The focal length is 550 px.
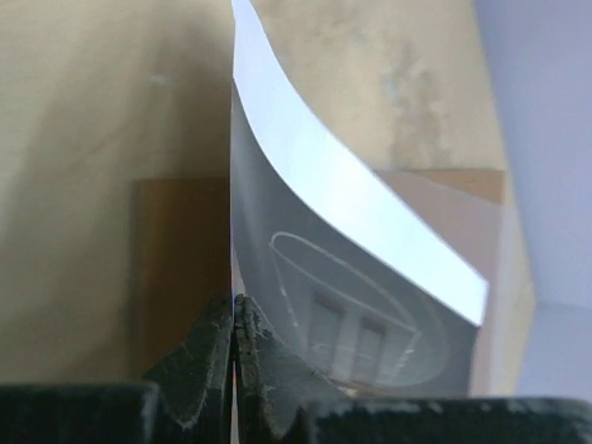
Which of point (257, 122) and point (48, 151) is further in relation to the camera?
point (257, 122)

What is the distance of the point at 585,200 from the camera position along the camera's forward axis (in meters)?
0.547

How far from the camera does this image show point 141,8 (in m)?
0.164

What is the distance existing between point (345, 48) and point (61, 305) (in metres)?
0.183

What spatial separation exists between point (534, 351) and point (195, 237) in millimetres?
579

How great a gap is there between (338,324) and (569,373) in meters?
0.471

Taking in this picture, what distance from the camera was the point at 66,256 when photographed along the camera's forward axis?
0.149 meters

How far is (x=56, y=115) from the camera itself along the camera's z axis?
14.3cm

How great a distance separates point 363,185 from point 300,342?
8.8 centimetres

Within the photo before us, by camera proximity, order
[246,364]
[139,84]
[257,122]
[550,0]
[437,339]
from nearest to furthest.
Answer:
[246,364] < [139,84] < [257,122] < [437,339] < [550,0]

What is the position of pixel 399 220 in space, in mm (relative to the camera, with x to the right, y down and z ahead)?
(58, -1, 322)

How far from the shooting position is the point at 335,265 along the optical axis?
0.262 metres

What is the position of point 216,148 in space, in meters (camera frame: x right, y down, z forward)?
(-0.029, -0.026, 0.195)

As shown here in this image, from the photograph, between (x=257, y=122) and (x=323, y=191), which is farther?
(x=323, y=191)

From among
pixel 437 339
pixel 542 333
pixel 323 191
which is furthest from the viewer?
pixel 542 333

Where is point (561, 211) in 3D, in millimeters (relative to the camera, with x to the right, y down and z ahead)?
(261, -10, 570)

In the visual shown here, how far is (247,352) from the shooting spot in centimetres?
9.9

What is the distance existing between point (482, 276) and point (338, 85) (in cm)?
27.1

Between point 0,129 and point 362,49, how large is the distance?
196 millimetres

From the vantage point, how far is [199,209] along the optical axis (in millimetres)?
186

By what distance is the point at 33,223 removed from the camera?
140 mm

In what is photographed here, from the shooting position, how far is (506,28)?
0.443m
